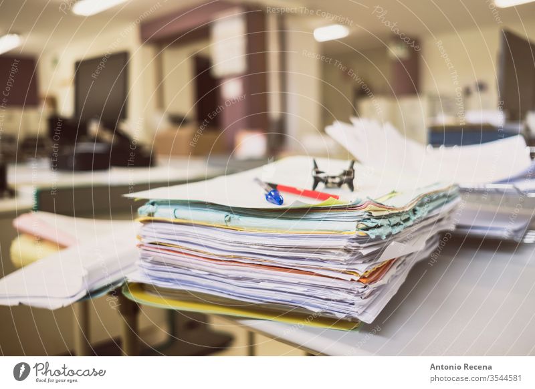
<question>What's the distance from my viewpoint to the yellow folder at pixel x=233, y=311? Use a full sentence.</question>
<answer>The z-distance from the camera to the yellow folder at pixel x=233, y=311 is 57.0 cm.</answer>
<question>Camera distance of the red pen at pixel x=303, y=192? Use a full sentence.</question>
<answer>Seen from the camera, the red pen at pixel x=303, y=192 lies at a depth of 64.3 cm.</answer>
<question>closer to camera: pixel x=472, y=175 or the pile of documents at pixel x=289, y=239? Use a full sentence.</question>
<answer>Comparing how far pixel x=472, y=175 and the pile of documents at pixel x=289, y=239 are from the camera, the nearer is the pile of documents at pixel x=289, y=239.</answer>
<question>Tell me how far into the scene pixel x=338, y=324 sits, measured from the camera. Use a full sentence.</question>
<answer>Measured from the camera, pixel x=338, y=324 is 54.5 cm away.</answer>
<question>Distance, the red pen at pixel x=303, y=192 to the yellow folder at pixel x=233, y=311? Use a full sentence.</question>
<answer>The yellow folder at pixel x=233, y=311 lies at a distance from the red pen at pixel x=303, y=192 of about 15.8 cm.</answer>
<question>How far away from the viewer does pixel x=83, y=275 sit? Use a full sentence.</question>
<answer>The camera sees pixel x=83, y=275 at a depth of 61.5 cm.</answer>
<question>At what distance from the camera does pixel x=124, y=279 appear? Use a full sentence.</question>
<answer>The camera sees pixel x=124, y=279 at a depth of 64.2 cm.</answer>
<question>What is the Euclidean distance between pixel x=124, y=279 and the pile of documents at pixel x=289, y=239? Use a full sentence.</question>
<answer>Pixel x=124, y=279 and the pile of documents at pixel x=289, y=239 are 20.8 cm apart.</answer>
